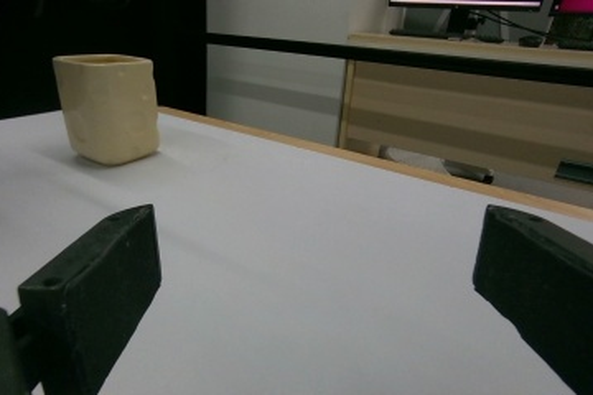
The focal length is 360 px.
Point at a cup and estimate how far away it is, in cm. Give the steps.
Position in the image: (107, 106)
Endpoints: (63, 113), (156, 104)
Span in pixels = sqrt((156 - 63)**2 + (113 - 104)**2) = 93 px
True span ~ 9.8 cm
Depth = focal length * true span / span in pixels = 360 * 9.8 / 93 = 37.9 cm
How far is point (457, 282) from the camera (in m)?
0.252
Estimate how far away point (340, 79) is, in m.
1.493
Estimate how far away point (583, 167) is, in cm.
118.1
